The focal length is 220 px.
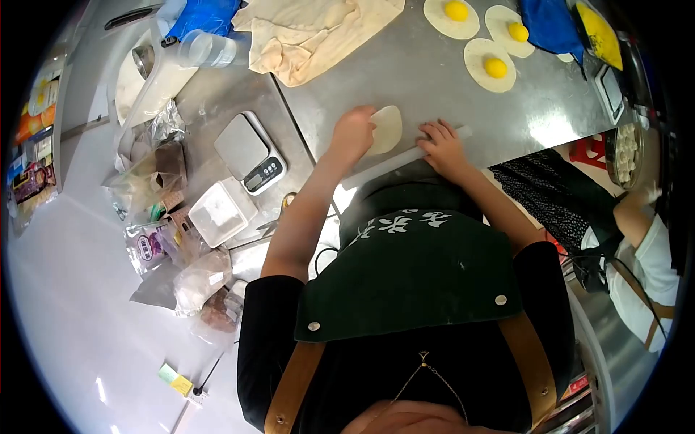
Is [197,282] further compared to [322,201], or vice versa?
[197,282]

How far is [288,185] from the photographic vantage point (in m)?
0.56

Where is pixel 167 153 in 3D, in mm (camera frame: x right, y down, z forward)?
(-528, -195, 480)

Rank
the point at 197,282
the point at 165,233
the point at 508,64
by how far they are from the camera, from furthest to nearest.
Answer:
1. the point at 197,282
2. the point at 165,233
3. the point at 508,64

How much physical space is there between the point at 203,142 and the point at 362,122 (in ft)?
1.70

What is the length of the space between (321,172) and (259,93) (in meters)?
0.31

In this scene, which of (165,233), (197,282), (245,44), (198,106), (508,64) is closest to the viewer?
(508,64)

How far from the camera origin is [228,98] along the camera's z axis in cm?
46.9

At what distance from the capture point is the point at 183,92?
461mm

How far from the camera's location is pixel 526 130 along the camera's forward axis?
0.37m

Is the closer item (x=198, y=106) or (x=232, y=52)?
(x=232, y=52)

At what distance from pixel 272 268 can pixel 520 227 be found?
44.7 cm

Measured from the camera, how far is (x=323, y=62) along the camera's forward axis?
0.39 meters

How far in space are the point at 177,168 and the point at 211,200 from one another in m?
0.16

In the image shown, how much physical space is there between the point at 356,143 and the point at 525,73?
480 mm

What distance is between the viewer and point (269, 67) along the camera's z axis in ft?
1.30

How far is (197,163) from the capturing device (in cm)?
59.2

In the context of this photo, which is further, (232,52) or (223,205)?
(223,205)

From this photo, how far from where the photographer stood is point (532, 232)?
0.966 ft

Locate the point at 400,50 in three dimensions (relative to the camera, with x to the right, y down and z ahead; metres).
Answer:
(0.118, -0.363, 0.365)

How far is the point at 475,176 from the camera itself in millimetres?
373

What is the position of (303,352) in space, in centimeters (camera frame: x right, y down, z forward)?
(-4.2, 13.4, 19.1)

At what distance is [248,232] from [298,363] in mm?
560
